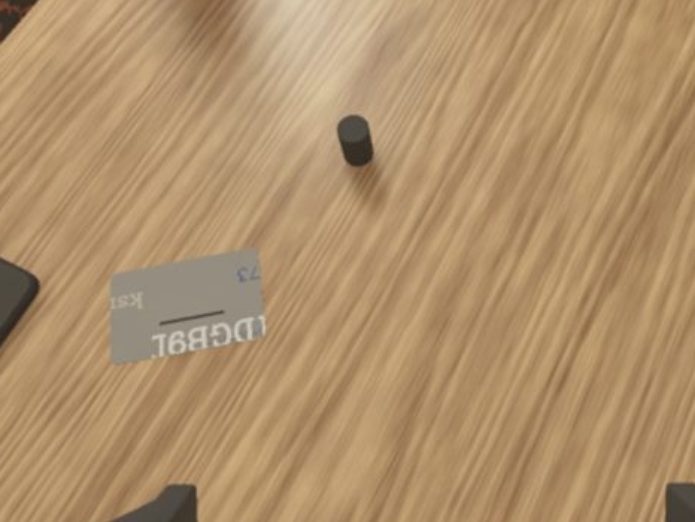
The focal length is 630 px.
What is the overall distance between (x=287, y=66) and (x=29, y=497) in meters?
0.286

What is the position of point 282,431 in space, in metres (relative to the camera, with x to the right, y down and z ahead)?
(-0.033, 0.086, 0.318)

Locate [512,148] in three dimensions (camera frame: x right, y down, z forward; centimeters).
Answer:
(9.6, -6.5, 36.3)

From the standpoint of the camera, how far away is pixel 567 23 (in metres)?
0.392

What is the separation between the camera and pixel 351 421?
1.034ft

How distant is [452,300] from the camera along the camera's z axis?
332mm

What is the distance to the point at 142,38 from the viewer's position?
436 mm

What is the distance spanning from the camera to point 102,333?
0.354 m

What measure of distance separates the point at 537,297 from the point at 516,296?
0.035ft

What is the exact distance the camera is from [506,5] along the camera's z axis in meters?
0.404

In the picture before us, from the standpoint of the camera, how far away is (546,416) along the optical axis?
30.2 cm

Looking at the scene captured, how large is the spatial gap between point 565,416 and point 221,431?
17.2 centimetres

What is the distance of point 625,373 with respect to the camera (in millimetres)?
305
